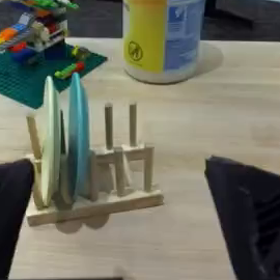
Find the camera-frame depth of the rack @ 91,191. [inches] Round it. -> Around 13 inches.
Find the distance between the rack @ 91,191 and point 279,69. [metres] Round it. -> My estimate is 0.37 metres.
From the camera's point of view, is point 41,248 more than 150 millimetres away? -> Yes.
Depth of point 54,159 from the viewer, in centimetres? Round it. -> It's about 29 centimetres away.
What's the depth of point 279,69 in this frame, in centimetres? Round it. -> The camera is 57 centimetres from point 279,69.
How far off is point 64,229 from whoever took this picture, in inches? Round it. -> It's roughly 13 inches from the lens.
